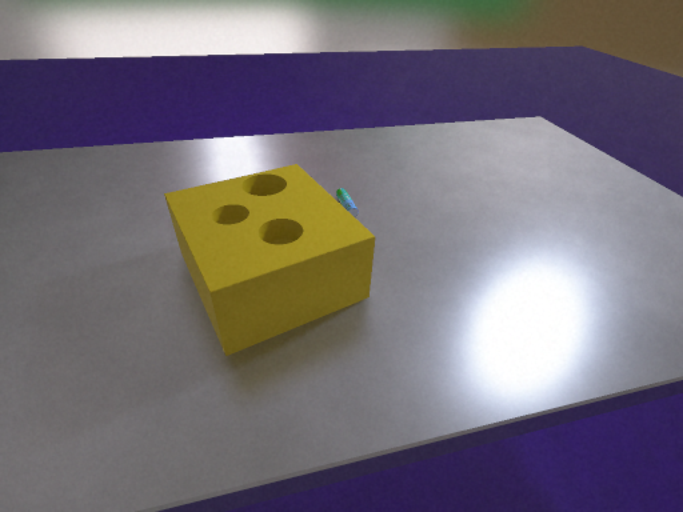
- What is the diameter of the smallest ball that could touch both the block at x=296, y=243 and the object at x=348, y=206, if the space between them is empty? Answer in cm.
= 5.1
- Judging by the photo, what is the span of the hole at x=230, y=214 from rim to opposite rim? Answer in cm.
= 3.3
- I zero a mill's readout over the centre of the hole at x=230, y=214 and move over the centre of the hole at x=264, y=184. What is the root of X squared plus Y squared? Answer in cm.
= 5.9
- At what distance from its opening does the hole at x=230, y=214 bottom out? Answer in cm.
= 1.6
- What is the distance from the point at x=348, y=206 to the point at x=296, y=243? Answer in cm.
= 17.1
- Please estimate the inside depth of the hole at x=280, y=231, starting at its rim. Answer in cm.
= 2.2
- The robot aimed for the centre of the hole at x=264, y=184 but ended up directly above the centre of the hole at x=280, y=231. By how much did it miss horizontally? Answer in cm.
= 8.3
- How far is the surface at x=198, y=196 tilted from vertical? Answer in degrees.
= 90
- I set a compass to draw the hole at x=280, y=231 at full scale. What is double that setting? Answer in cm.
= 3.8
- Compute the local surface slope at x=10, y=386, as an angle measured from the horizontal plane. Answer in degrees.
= 0
